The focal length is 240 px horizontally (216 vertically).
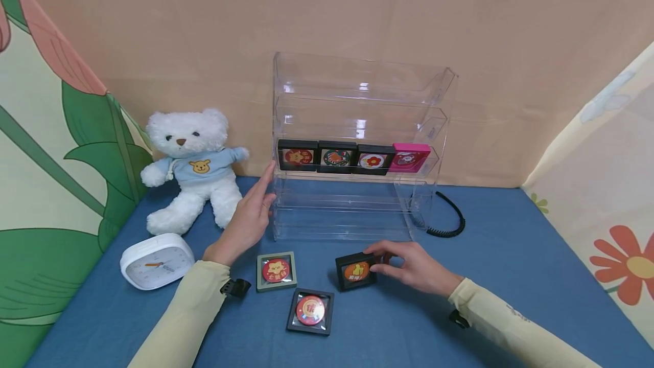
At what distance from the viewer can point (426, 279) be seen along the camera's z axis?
0.386 m

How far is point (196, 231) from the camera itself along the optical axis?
511 mm

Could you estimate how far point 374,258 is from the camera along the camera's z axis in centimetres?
45.2

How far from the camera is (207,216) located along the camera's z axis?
532mm

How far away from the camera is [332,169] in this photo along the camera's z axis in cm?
47.6

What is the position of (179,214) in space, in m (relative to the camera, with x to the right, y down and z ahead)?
(-0.299, 0.068, 0.477)

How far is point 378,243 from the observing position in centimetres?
41.7

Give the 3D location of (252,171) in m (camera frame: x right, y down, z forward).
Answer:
(-0.204, -0.035, 0.625)

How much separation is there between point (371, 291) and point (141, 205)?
540mm

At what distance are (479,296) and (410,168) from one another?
26.8 centimetres

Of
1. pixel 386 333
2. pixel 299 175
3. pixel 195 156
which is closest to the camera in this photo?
pixel 386 333

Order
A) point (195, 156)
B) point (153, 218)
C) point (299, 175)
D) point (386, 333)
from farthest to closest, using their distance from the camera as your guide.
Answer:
1. point (299, 175)
2. point (195, 156)
3. point (153, 218)
4. point (386, 333)

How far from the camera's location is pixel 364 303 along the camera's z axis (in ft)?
1.447

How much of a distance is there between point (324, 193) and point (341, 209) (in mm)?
66

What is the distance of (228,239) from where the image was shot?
373 mm

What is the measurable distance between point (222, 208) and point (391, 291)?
14.93 inches

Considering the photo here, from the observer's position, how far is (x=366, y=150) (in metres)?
0.438

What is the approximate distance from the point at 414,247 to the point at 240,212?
11.72 inches

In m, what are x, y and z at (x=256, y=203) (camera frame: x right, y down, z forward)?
(-0.123, 0.035, 0.399)

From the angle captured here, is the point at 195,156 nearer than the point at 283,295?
No

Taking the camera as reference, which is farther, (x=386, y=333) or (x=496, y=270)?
(x=496, y=270)

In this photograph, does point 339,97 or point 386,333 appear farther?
point 339,97

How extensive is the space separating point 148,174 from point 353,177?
0.468 metres
